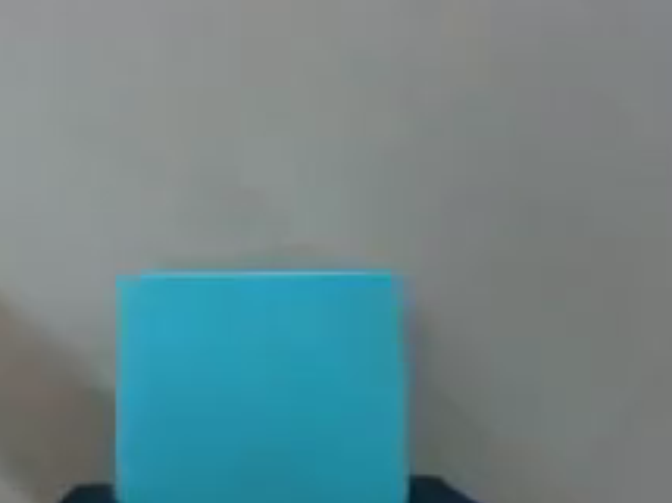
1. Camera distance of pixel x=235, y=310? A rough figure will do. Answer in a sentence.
The depth of pixel x=235, y=310 is 4 inches.
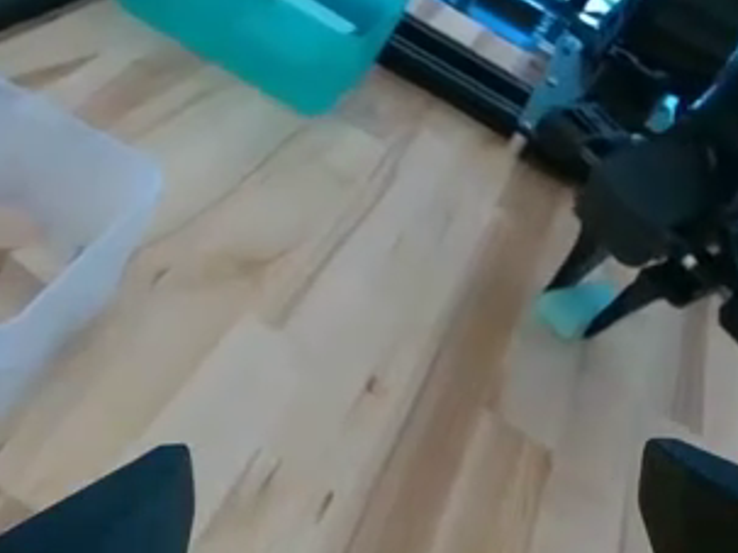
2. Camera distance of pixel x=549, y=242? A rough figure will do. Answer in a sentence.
The depth of pixel x=549, y=242 is 22 inches.
